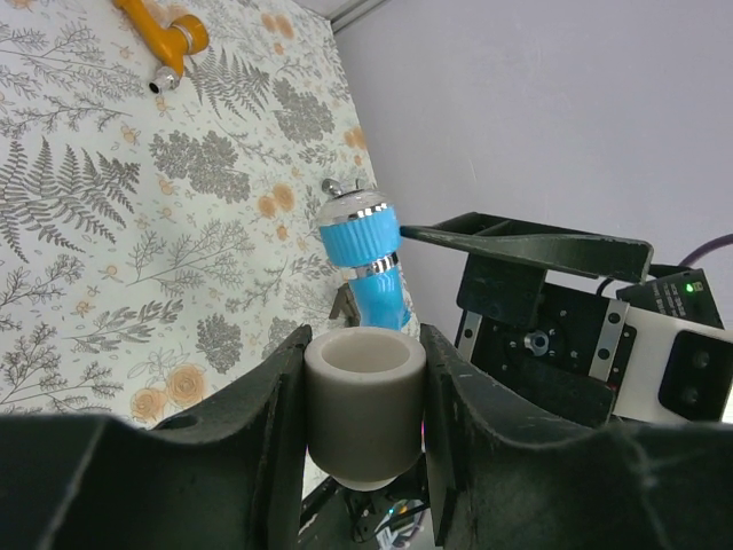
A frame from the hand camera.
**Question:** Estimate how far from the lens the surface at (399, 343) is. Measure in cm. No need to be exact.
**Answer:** Roughly 13 centimetres

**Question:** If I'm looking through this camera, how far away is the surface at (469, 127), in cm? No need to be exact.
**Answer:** Roughly 80 centimetres

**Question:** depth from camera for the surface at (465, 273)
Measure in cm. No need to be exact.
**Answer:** Roughly 29 centimetres

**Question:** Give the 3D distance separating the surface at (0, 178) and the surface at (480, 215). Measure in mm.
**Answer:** Roughly 363 millimetres

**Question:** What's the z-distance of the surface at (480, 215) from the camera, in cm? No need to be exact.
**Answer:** Roughly 28 centimetres

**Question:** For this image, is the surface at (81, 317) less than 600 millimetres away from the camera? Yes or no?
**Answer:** Yes

